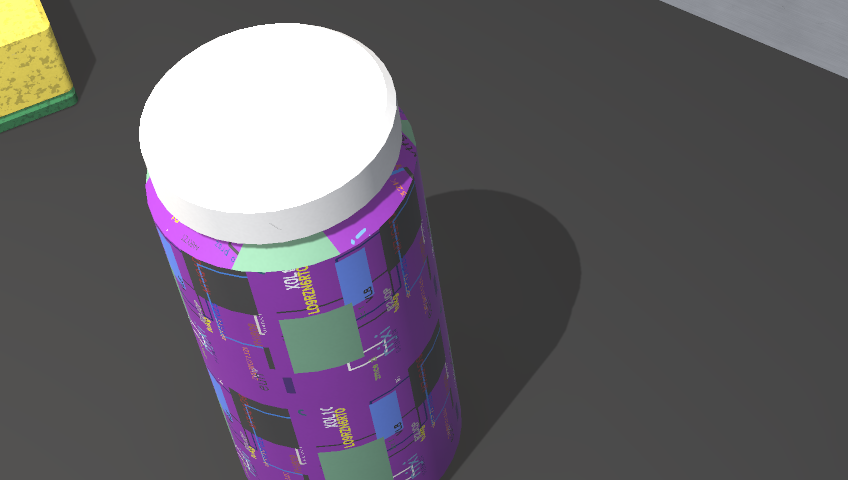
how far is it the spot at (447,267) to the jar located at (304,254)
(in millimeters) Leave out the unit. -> 157
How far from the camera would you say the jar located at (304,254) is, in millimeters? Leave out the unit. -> 400
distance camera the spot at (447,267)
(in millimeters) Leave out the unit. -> 553
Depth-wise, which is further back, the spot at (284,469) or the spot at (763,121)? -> spot at (763,121)
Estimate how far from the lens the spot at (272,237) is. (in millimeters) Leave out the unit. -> 395
